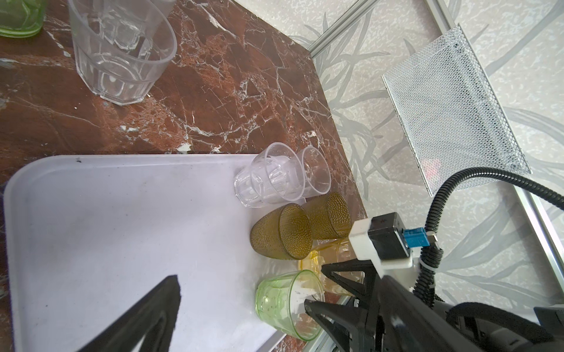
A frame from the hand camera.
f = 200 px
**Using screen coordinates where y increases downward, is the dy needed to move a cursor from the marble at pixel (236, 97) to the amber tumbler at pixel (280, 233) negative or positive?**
positive

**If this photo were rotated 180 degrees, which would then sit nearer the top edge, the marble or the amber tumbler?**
the amber tumbler

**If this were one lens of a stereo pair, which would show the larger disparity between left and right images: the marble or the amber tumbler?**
the amber tumbler

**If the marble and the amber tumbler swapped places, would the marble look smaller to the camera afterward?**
no

